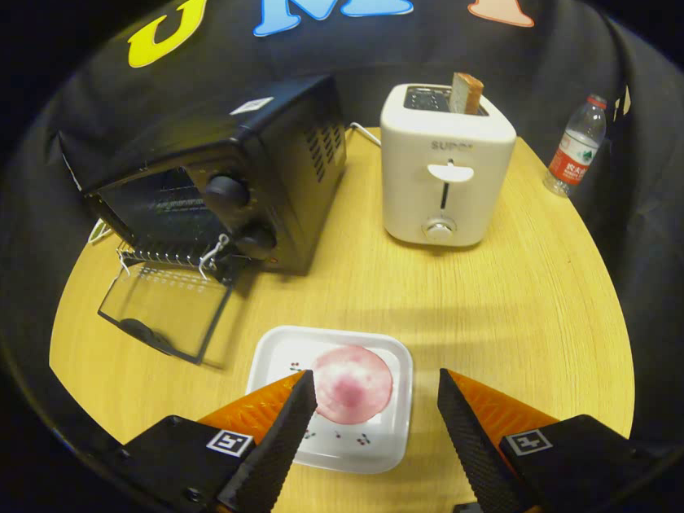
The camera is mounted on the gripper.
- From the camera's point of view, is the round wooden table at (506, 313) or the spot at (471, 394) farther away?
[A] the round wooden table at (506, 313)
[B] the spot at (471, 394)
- A
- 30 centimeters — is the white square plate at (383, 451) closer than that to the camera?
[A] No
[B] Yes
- B
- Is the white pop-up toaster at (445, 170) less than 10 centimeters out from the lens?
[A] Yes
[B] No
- B
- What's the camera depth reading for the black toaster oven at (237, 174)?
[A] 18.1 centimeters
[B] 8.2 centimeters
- A
